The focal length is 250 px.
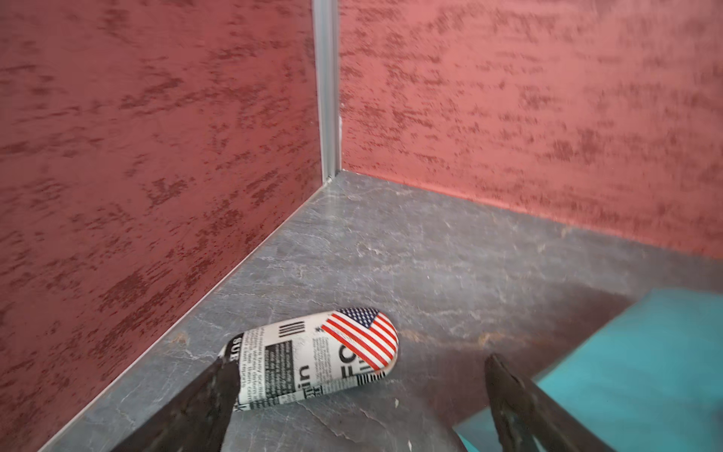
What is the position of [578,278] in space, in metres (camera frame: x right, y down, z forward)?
(0.296, 0.069, 0.341)

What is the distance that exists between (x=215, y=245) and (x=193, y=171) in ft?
0.344

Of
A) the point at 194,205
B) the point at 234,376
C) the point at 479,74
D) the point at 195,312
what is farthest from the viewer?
the point at 479,74

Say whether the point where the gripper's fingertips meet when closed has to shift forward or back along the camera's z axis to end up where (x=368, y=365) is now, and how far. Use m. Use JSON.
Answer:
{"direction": "forward", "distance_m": 0.128}

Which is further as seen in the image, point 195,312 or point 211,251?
point 211,251

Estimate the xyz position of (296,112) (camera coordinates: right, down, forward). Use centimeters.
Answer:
(-11.1, -18.5, 45.0)

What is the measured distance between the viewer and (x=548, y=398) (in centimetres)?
7.1

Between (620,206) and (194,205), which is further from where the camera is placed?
(620,206)

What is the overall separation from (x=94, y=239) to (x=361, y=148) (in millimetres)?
442

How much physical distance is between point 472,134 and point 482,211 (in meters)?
0.130

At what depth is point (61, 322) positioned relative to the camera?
0.221 m

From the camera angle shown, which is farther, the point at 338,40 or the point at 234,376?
the point at 338,40

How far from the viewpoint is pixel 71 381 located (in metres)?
0.239

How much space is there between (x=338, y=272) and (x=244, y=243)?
17.8 cm

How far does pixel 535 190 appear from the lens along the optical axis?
45.7 cm

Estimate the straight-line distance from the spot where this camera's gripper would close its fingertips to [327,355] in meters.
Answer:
0.143

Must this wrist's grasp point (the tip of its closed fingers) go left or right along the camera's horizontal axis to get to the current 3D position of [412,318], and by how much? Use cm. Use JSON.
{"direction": "right", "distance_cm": 6.1}

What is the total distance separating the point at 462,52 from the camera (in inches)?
15.61

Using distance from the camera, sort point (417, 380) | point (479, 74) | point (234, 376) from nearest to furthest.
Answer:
point (234, 376) → point (417, 380) → point (479, 74)

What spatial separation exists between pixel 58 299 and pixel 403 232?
380 millimetres

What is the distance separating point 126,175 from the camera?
0.783 feet

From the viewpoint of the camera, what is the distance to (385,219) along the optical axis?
431 millimetres

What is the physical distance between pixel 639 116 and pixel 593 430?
0.401 m

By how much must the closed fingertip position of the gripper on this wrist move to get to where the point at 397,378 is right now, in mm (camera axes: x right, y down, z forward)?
(36, 86, 144)

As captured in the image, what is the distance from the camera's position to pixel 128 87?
22.4 centimetres

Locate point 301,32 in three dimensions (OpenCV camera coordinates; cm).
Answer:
(-9.3, -29.0, 41.1)

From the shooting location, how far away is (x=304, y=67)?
440mm
